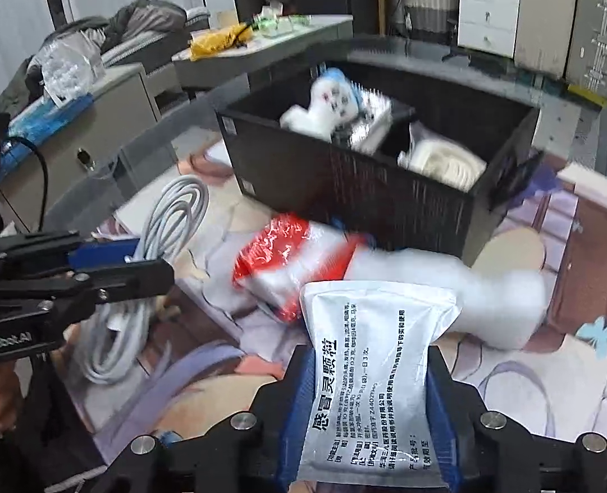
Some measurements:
Query: the silver sachet at (x=379, y=360) further than 20 cm from cam
(yes/no)
Result: No
Query: Looking at this photo, what's the depth of the black box at (x=384, y=198), in centimeters? Use a full sentence.
Result: From the look of it, the black box at (x=384, y=198) is 15.0 cm from the camera.
Query: What distance separates the red-and-white bag at (x=289, y=259) from the spot at (x=211, y=106), in centimeters? Use a full sentence.
Result: The real-world distance between the red-and-white bag at (x=289, y=259) and the spot at (x=211, y=106) is approximately 38.9 cm.
Query: How distant is the printed cartoon mat at (x=603, y=377) from the black box at (x=384, y=198), in centimeters? Use a full sentence.
Result: The straight-line distance between the black box at (x=384, y=198) and the printed cartoon mat at (x=603, y=377) is 14.9 cm.
Query: the depth at the printed cartoon mat at (x=603, y=377), in centimeters? Use a full sentence.
Result: The printed cartoon mat at (x=603, y=377) is at a depth of 11.7 cm.
Query: Find the depth of the white plush toy at (x=328, y=102). In centimeters, please. Use a full sentence.
Result: The camera sees the white plush toy at (x=328, y=102) at a depth of 22.0 cm.
Query: Give me the range from the camera to the red-and-white bag at (x=289, y=259). In centimeters, please. Use a full sentence.
Result: The camera is separated from the red-and-white bag at (x=289, y=259) by 17.7 cm.
